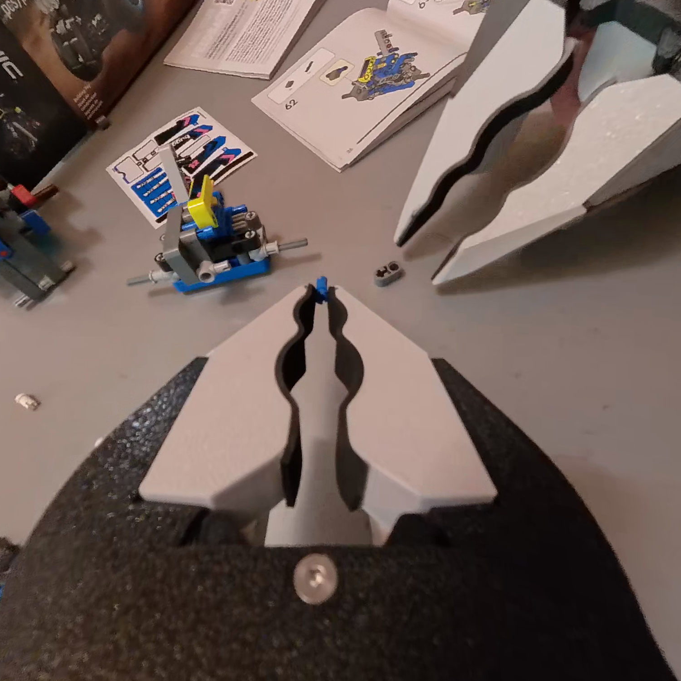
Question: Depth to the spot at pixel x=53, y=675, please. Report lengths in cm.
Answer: Approx. 4.1 cm.

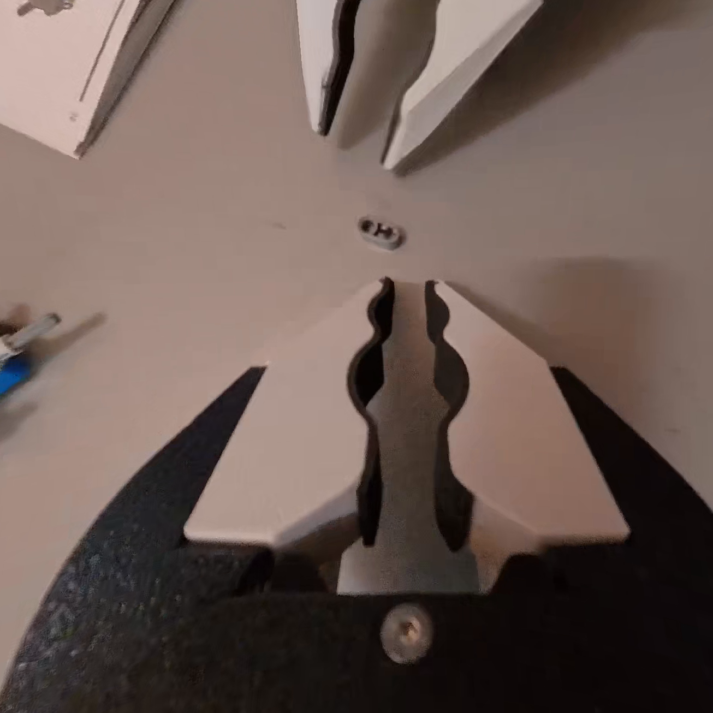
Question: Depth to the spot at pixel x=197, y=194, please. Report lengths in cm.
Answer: Approx. 17.1 cm.

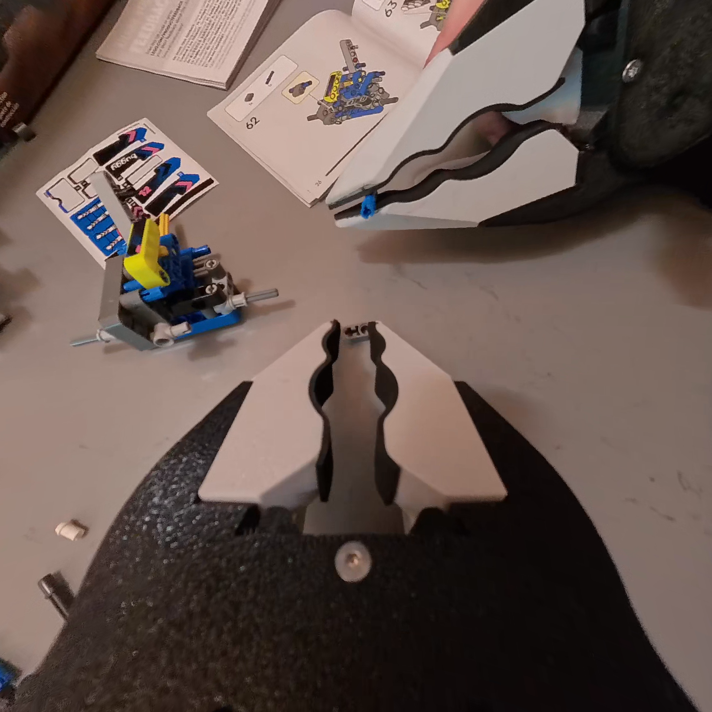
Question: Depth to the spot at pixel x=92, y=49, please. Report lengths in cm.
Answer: Approx. 21.9 cm.

